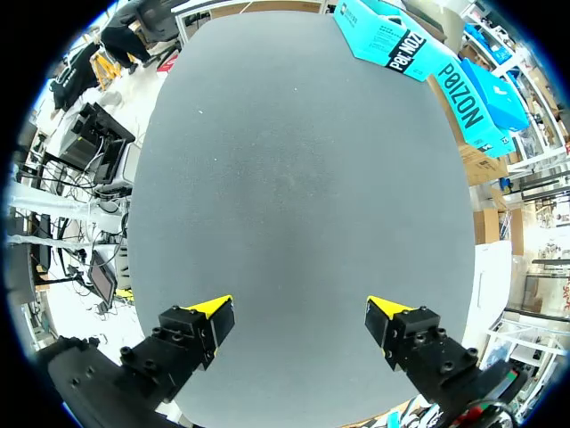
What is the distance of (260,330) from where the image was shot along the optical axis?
0.225 metres

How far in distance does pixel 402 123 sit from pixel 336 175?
204 millimetres

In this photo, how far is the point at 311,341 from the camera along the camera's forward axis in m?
0.232

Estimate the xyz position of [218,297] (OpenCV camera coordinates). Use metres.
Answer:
(-0.104, 0.093, 0.222)

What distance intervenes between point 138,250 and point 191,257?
104mm

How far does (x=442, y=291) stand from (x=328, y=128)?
1.194ft

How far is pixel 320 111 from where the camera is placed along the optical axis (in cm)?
26.4

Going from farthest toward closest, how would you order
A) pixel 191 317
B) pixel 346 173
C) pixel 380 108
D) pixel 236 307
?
pixel 380 108
pixel 346 173
pixel 236 307
pixel 191 317

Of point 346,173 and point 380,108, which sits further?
point 380,108

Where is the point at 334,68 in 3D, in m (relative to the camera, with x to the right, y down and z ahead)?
(0.079, -0.332, 0.281)

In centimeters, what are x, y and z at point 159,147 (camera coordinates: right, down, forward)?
(-22.6, -13.1, 22.7)

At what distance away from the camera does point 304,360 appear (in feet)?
0.747

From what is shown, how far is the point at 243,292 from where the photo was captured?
227 millimetres

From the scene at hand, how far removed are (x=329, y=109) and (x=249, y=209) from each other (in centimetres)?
21.3

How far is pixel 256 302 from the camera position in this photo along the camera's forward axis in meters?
0.228

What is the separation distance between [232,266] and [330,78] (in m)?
0.373

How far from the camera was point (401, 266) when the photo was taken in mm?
258

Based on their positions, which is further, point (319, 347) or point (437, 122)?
point (437, 122)

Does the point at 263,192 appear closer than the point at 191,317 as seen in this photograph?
No

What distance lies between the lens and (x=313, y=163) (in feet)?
0.831

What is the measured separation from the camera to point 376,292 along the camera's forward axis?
0.249 m

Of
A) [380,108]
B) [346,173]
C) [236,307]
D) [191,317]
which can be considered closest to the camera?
[191,317]

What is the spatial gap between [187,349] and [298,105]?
12.83 inches
